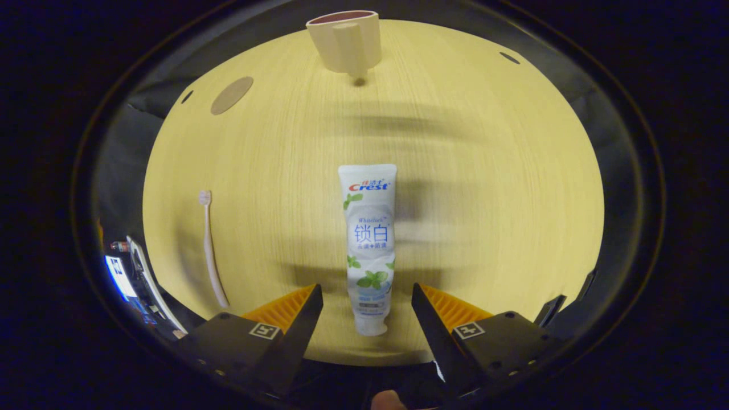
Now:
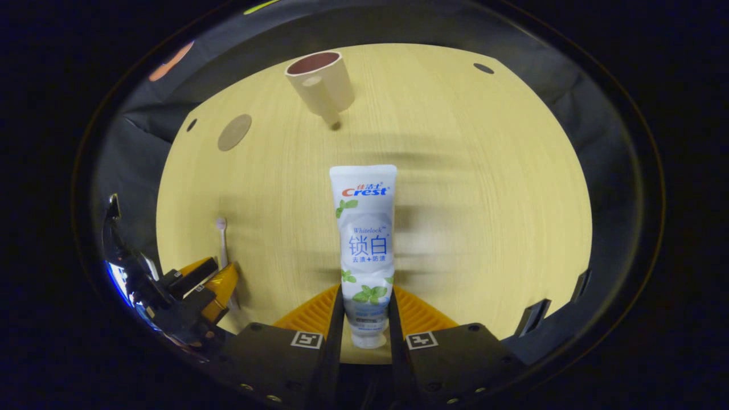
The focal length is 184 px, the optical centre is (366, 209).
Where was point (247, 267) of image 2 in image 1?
[235, 254]
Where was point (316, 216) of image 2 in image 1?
[329, 186]
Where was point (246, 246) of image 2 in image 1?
[234, 226]
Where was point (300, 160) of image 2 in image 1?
[312, 118]
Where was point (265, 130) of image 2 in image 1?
[269, 88]
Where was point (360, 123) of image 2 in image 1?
[388, 82]
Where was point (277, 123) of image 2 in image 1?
[284, 82]
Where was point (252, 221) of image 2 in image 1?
[242, 193]
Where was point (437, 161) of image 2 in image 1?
[477, 134]
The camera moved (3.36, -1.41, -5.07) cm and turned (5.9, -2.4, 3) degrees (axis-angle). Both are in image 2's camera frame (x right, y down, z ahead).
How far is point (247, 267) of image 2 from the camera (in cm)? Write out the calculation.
In image 1: (235, 254)
Lens distortion: too large to triangulate
Estimated depth ≈ 21.8 cm
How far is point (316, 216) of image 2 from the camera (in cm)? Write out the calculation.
In image 1: (329, 186)
Lens distortion: small
Without the rotation = (329, 186) rotated by (-5.9, 2.4, -3) degrees = (337, 207)
Shift in x = 337 − 316 = 21 px
Pixels from centre = 337 − 366 = -29 px
Depth = (focal length × move right − pixels from centre × move ahead) ÷ shift = (184 × 3.36 − (-29) × (-5.07)) ÷ 21 = (618.24 − 147.03) ÷ 21 = 471.21 ÷ 21 = 22.4 cm
